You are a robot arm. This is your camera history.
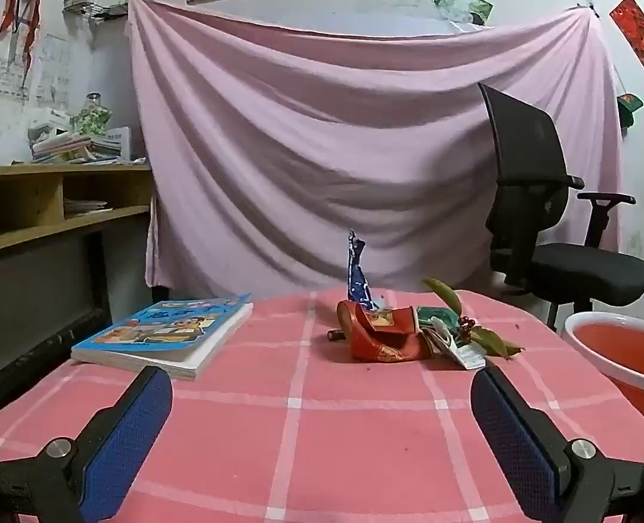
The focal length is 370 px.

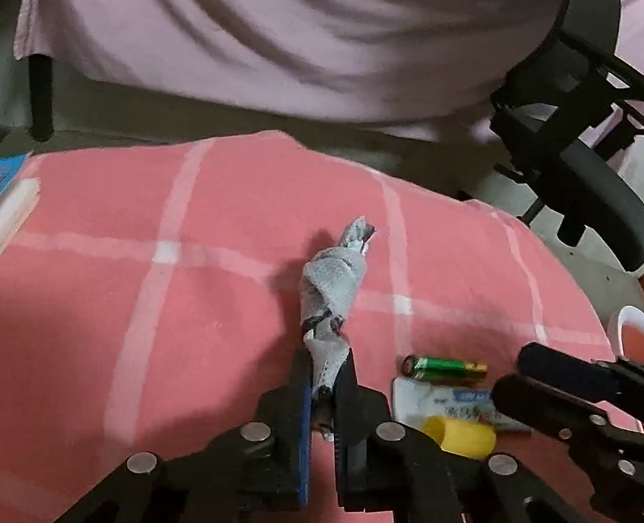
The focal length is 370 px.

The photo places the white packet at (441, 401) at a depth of 13.7 centimetres.
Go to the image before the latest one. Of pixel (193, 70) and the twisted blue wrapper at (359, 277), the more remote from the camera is pixel (193, 70).
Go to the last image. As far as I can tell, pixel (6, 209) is 11.7 centimetres from the camera.
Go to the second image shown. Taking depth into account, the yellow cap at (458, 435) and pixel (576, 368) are 8.2 centimetres apart.
